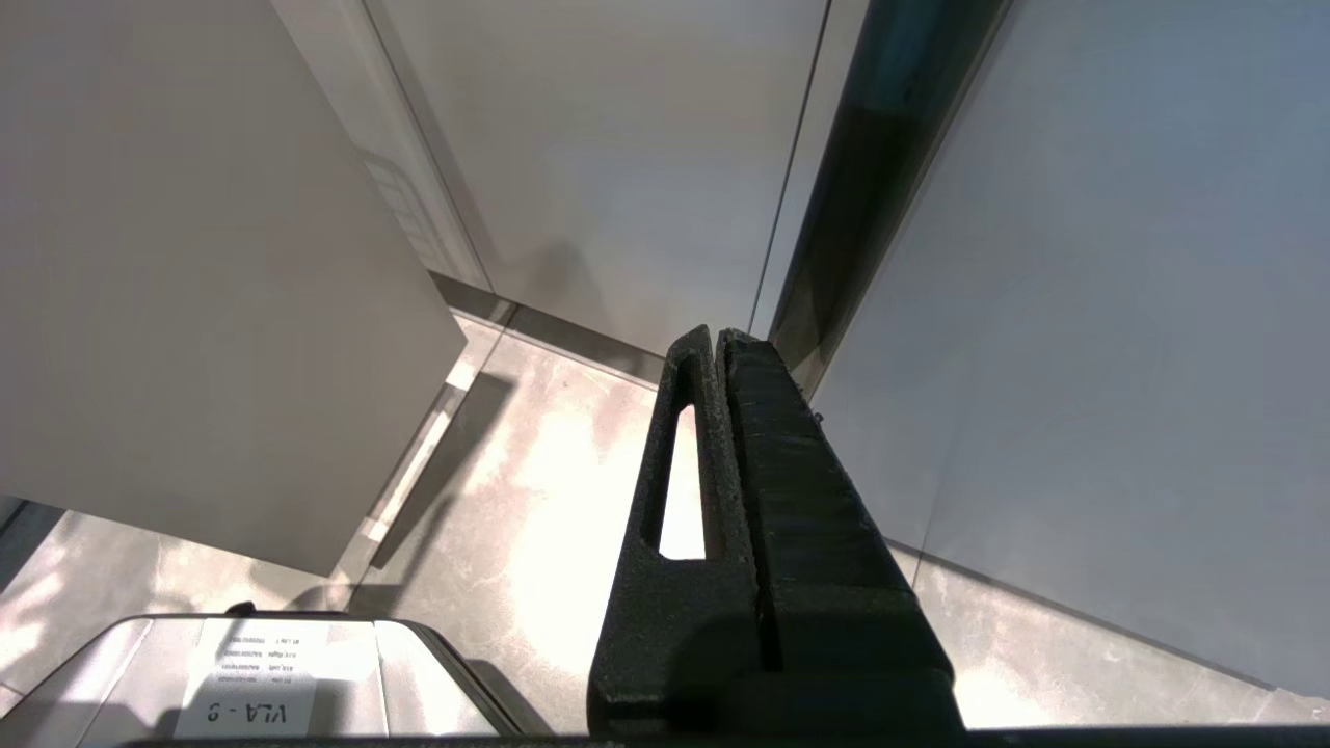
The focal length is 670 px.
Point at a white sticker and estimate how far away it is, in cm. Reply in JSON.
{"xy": [256, 656], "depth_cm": 51.5}
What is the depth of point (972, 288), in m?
0.352
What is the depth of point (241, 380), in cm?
47.1
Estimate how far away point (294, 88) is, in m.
0.425
